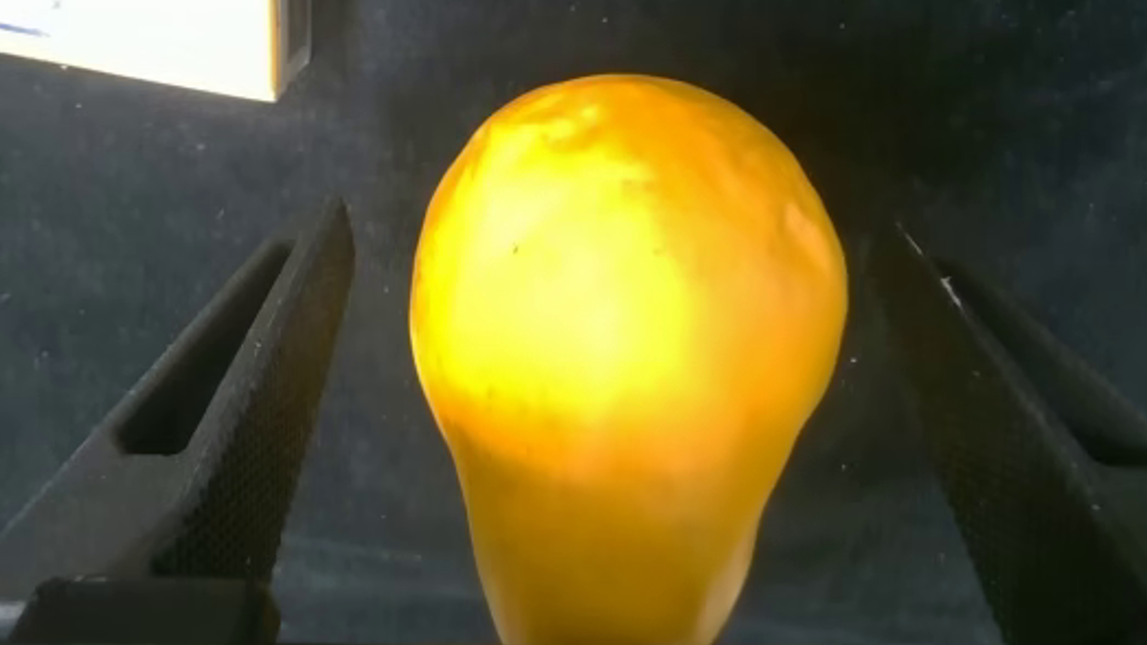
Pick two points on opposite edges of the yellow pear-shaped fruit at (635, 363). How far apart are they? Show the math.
Physical span ≈ 5.8 cm
Edges: (415, 363), (834, 363)
Span in pixels = 834 - 415 = 419 px
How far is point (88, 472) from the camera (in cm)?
7.6
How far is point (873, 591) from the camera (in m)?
0.21
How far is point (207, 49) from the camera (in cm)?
10.2
